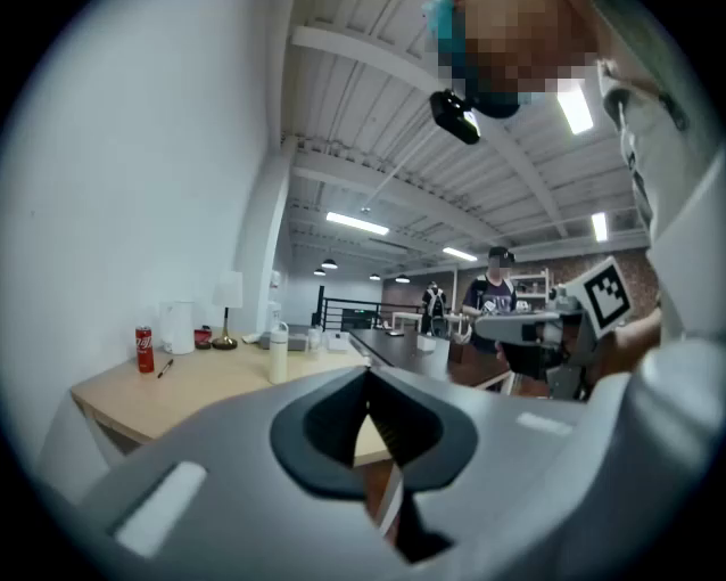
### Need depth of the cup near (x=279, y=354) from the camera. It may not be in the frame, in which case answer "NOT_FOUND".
around 0.52 m

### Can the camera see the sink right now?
no

